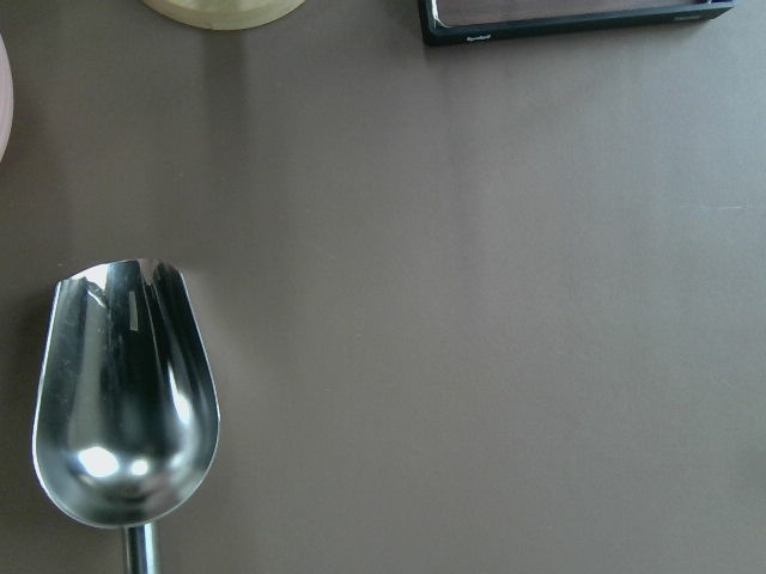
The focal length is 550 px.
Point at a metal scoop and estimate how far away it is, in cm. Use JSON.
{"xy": [126, 417], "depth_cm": 30.8}
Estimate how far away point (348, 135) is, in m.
0.353
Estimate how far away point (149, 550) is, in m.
0.297
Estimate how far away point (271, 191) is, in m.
0.346
